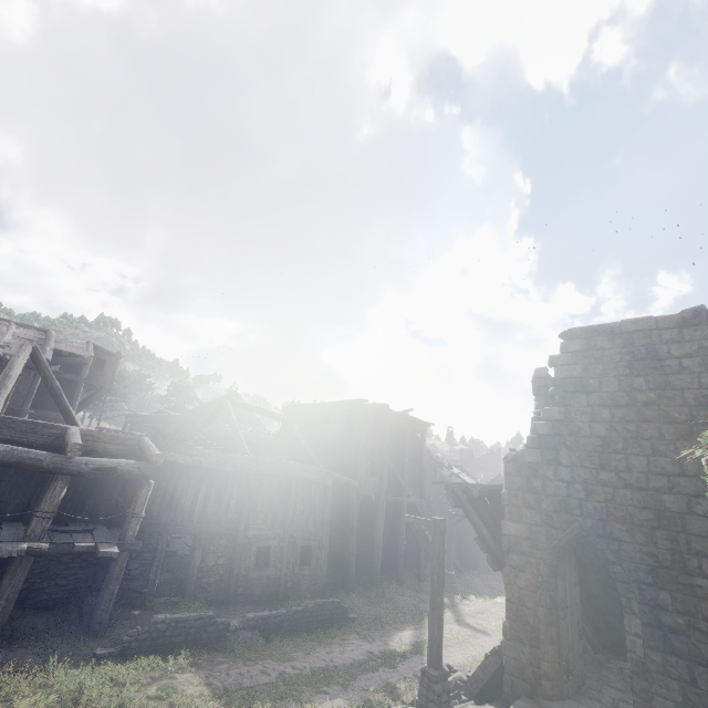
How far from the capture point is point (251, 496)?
53.0ft

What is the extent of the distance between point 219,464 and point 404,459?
44.4 feet

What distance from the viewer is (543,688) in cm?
873

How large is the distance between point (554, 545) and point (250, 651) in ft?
30.9

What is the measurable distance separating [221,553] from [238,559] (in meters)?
0.79

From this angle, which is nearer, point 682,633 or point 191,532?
point 682,633

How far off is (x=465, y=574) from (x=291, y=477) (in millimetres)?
16562

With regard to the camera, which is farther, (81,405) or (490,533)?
(81,405)

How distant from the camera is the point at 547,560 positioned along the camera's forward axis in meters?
9.48

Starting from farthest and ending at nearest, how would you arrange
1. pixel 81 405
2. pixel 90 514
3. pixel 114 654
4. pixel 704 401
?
pixel 81 405, pixel 90 514, pixel 114 654, pixel 704 401

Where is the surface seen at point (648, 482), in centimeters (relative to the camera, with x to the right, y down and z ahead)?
(725, 317, 870)

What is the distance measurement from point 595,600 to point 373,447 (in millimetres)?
12679

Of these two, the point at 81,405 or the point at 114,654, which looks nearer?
the point at 114,654

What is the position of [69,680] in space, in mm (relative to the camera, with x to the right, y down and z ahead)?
(-5960, 6839, 7406)

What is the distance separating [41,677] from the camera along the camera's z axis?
779cm

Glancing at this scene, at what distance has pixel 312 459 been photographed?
797 inches

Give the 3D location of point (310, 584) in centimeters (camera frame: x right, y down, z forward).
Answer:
(-214, 1132, 1738)

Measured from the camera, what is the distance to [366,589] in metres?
20.3

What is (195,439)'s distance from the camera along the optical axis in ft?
59.7

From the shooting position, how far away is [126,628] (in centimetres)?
1079

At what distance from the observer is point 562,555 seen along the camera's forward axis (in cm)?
945

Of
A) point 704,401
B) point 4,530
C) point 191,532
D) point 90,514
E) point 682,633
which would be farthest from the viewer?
point 191,532

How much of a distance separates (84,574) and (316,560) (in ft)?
32.3
